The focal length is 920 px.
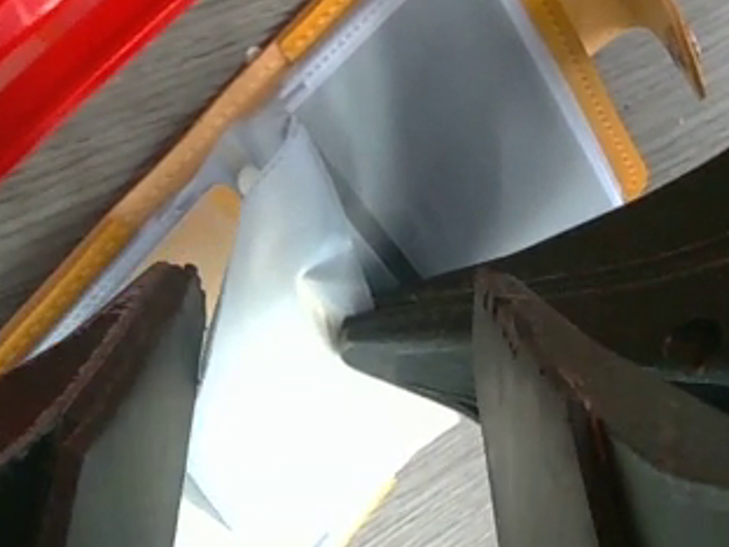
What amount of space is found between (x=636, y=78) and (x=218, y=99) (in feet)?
0.387

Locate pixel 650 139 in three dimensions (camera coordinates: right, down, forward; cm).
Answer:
(7.6, -3.6, 24.3)

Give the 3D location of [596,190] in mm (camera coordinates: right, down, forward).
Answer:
(58, -21, 229)

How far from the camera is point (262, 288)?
0.582 ft

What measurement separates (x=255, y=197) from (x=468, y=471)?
11.0 cm

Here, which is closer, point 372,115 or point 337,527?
point 372,115

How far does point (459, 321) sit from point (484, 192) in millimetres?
45

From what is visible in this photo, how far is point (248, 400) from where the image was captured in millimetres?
185

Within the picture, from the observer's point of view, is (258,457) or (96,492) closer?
(96,492)

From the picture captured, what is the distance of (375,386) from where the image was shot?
20.3 cm

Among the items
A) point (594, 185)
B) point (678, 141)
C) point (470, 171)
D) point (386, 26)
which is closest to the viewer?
point (386, 26)

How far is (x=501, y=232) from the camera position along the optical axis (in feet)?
0.697

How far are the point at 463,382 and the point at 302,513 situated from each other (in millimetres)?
51

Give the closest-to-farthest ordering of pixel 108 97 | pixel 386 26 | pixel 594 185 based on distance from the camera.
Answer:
pixel 108 97 < pixel 386 26 < pixel 594 185

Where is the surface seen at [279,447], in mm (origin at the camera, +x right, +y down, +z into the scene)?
(-18, 36, 194)

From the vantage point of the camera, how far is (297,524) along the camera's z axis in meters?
0.206

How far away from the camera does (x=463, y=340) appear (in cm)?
16.8

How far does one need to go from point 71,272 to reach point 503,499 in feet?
0.273

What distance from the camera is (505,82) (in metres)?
0.202

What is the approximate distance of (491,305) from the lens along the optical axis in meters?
0.128

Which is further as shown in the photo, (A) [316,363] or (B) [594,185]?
(B) [594,185]

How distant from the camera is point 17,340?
0.520 feet
